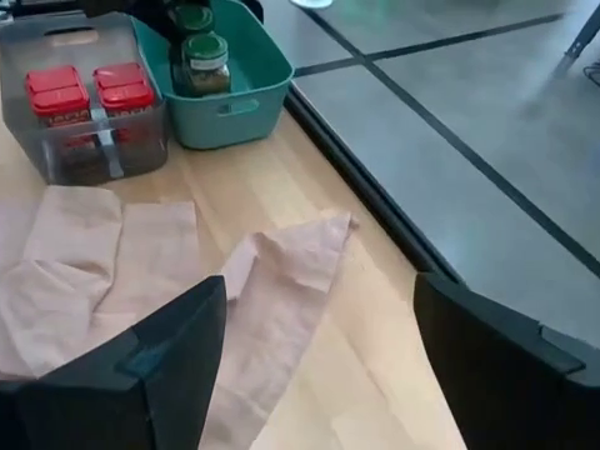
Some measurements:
- In this picture, how far from the camera is point <465, 24>?
- roughly 9.8 feet
- Figure out whether point <465, 55> or point <596, 281> is nearer the camera.
- point <596, 281>
- If I'm looking through this camera, how far away is point <570, 38>?
- roughly 9.9 feet
- Determine whether point <235, 164> is positioned farther from the camera than point <194, 333>. True or false?
- true
- Can you tell how far point <445, 176> is from the camera?
- roughly 6.2 feet
